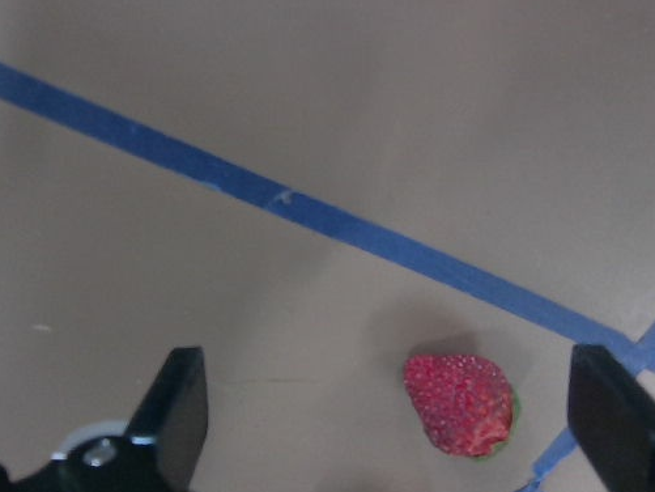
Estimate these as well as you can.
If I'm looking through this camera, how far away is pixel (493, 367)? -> 20.2 cm
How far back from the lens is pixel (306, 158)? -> 17.6 cm
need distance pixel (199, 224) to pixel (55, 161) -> 4.3 cm
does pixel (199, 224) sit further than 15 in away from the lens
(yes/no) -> No
